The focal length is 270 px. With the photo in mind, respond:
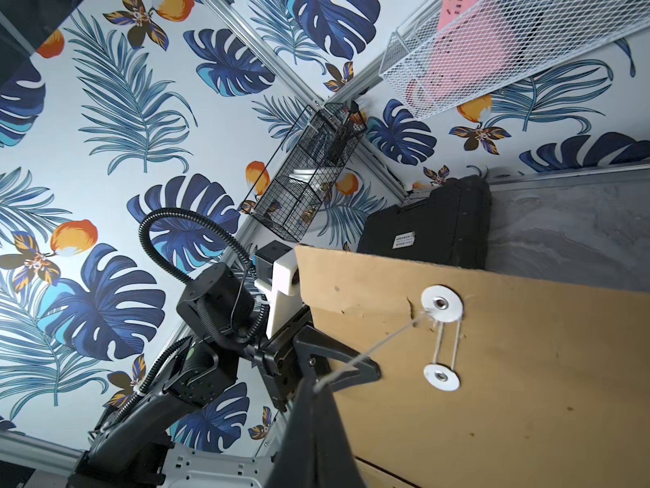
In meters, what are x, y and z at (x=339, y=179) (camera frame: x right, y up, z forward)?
(0.046, 0.199, 0.902)

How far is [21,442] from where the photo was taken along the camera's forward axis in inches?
21.95

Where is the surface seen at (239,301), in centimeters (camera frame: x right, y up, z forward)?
(-10.0, -6.1, 31.4)

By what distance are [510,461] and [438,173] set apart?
2.471ft

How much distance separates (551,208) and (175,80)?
2.903ft

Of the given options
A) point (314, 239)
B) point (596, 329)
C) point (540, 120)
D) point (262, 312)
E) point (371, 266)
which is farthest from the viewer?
point (314, 239)

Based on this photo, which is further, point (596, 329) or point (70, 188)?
point (70, 188)

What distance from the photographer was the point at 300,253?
22.9 cm

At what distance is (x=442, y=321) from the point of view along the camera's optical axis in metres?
0.18

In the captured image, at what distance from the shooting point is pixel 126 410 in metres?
0.37

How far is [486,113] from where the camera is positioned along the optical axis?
1.908ft

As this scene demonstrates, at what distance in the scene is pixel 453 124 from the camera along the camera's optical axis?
65.2cm

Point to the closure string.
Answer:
(400, 331)

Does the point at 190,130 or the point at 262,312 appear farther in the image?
the point at 190,130

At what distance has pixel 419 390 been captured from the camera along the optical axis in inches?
8.71

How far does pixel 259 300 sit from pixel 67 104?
634mm

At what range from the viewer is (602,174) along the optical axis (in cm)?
51.9

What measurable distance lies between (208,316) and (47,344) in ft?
1.86
